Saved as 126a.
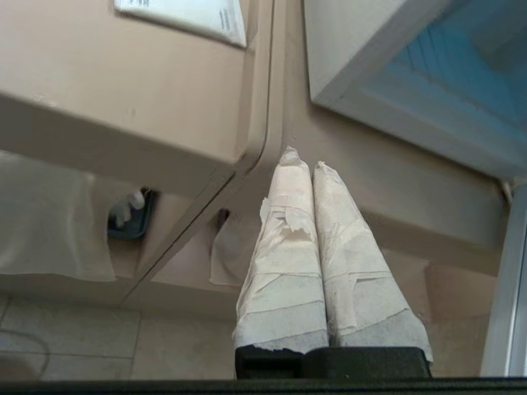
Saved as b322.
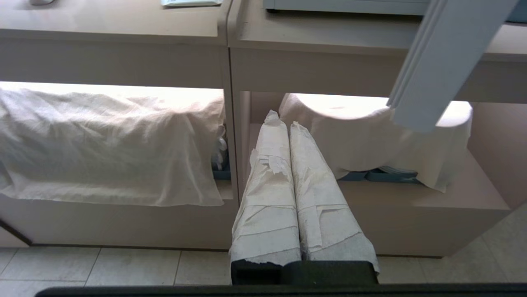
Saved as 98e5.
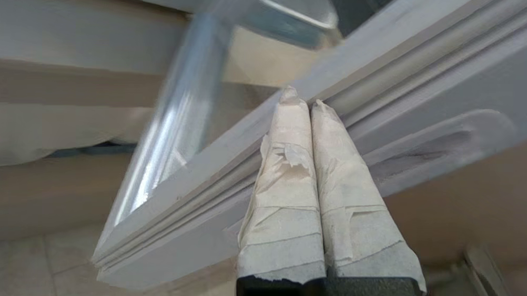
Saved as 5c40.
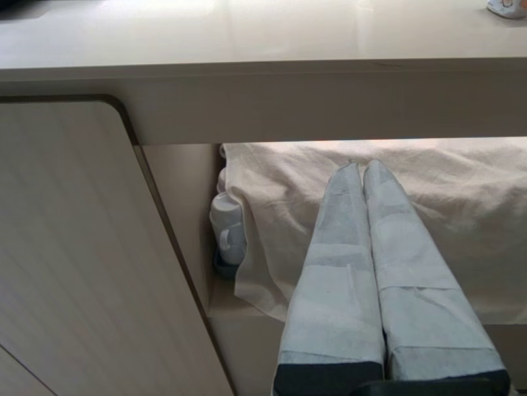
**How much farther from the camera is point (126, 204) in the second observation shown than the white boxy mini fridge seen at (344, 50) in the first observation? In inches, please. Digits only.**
18.5

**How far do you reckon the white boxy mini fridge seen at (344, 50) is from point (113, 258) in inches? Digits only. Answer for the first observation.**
22.4

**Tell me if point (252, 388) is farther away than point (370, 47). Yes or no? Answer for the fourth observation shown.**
Yes

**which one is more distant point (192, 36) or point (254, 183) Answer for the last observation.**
point (254, 183)

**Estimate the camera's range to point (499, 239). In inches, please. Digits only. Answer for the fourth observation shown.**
27.4

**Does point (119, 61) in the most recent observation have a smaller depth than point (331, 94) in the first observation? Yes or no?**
No

